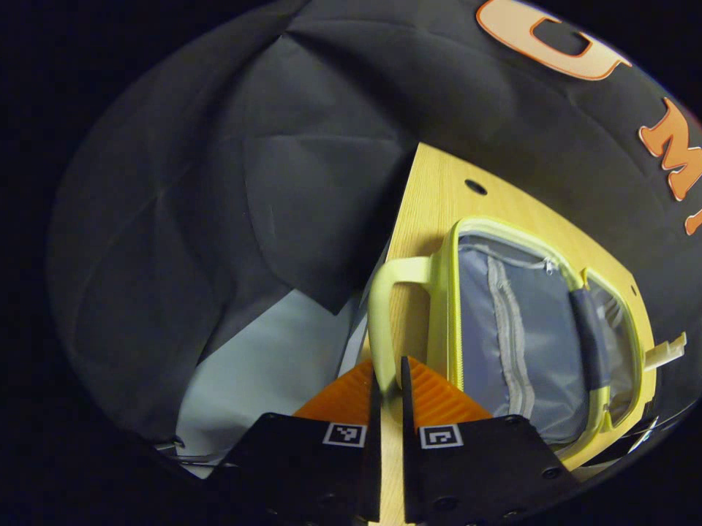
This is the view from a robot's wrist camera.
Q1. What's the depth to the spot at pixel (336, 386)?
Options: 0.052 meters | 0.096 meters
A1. 0.096 meters

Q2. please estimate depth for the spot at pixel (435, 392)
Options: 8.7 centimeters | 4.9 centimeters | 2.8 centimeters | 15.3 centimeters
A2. 8.7 centimeters

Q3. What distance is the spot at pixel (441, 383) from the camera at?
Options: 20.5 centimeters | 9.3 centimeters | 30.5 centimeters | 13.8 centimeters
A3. 9.3 centimeters

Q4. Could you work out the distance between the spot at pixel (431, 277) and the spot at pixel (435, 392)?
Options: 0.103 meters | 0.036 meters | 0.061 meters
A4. 0.103 meters

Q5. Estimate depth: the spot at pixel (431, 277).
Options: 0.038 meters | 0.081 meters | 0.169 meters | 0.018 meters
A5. 0.169 meters

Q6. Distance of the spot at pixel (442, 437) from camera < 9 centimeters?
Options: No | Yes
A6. Yes

